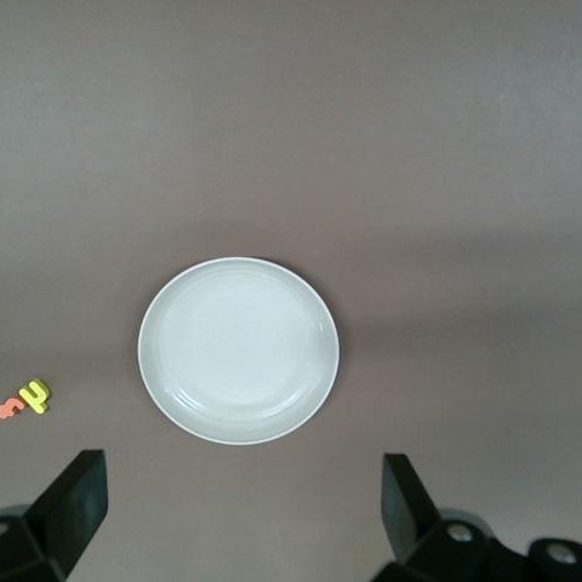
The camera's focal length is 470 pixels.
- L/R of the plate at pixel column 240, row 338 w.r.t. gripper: left
